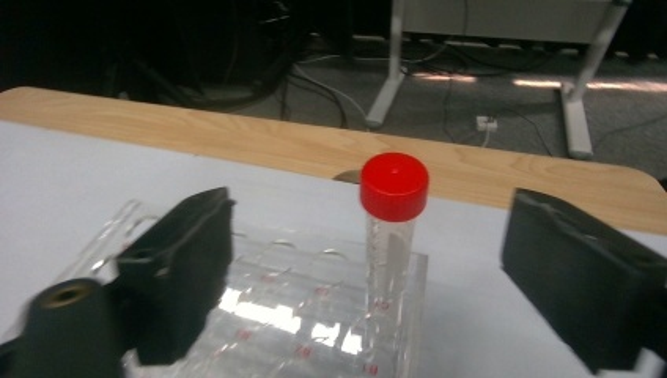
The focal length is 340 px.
[INFO] the test tube located at (392, 229) depth value: 10.7 cm
[INFO] shallower of the point at (546, 133) and the point at (21, 287): the point at (21, 287)
[INFO] the point at (266, 92) depth estimate: 164.7 cm
[INFO] the point at (590, 202) depth from viewpoint: 27.6 cm
[INFO] real distance the test tube located at (392, 229) to the point at (590, 202): 25.6 cm
[INFO] line length the point at (22, 32) to the point at (21, 287): 129.4 cm
